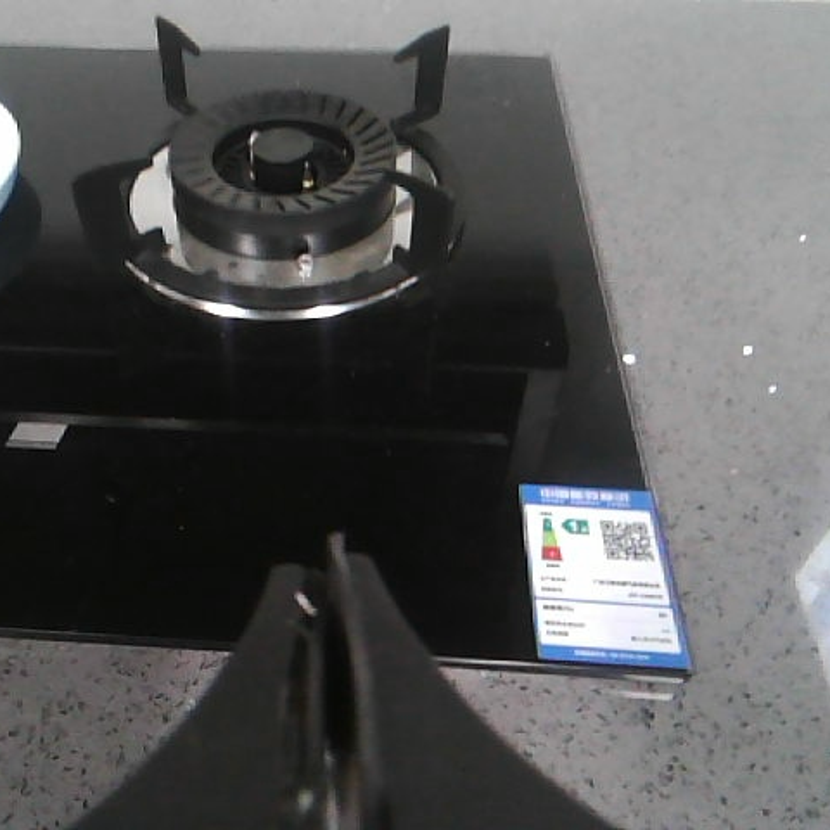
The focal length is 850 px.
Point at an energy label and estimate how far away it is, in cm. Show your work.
Pixel: (597, 571)
Endpoints: (530, 587), (669, 572)
Apparent size = sqrt((669 - 530)^2 + (587 - 572)^2) = 140 px
Actual size: about 4.6 cm
Distance = focal length * actual size / apparent size = 850 * 4.6 / 140 = 27.9 cm
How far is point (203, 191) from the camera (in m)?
0.38
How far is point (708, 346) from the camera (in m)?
0.36
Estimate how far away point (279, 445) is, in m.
0.32
